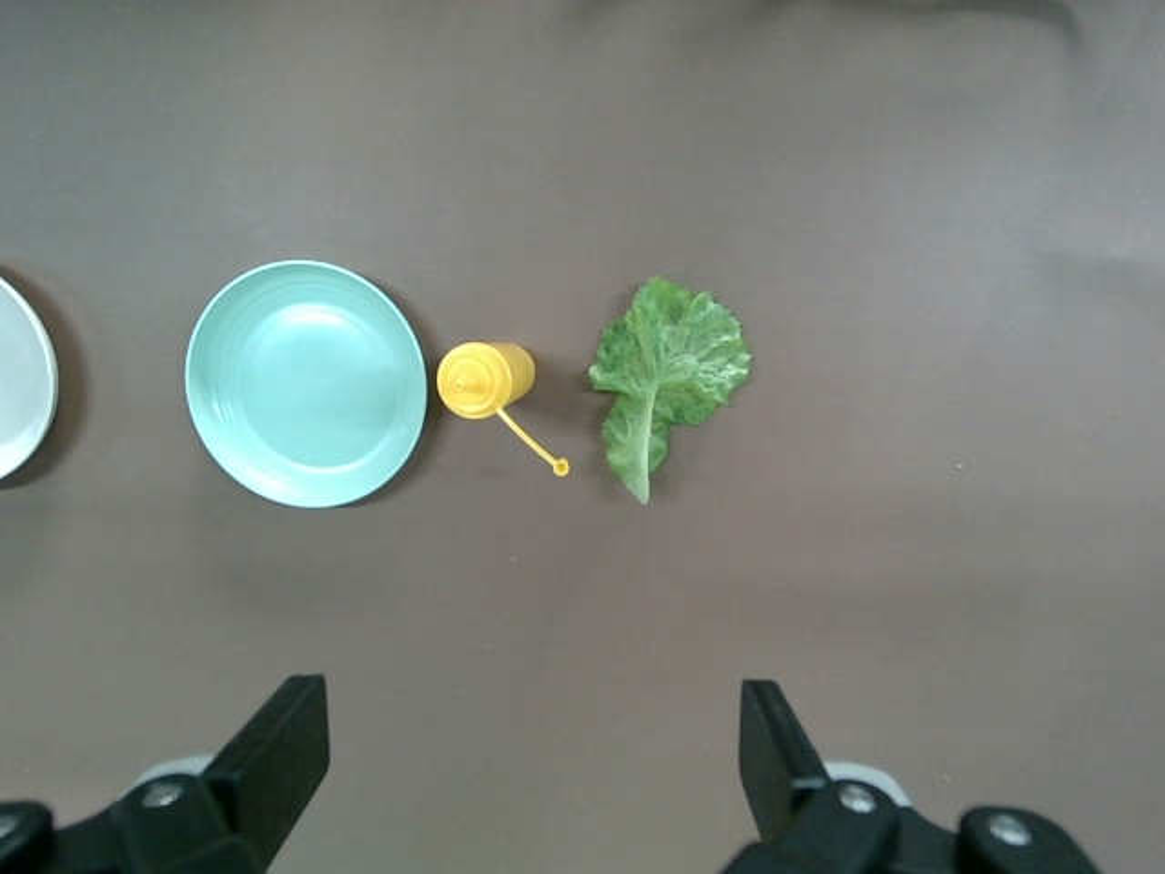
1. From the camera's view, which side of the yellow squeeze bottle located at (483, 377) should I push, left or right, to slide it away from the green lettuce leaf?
right
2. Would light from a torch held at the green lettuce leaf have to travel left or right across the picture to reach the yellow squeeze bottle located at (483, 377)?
left
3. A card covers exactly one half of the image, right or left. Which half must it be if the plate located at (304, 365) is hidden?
left
